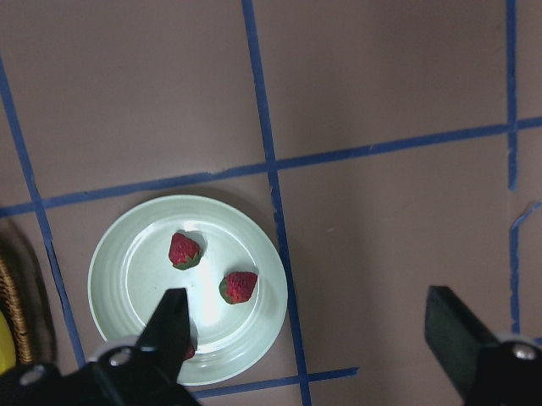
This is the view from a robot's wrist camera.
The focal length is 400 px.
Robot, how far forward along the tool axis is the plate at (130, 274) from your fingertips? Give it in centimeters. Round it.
23 cm

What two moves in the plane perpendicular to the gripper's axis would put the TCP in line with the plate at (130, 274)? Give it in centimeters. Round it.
17 cm left, then 9 cm down

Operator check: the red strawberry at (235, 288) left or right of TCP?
left

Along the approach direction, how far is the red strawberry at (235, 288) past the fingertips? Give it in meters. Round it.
0.21 m

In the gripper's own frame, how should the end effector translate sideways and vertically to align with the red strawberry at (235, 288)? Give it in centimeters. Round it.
6 cm left, then 9 cm down

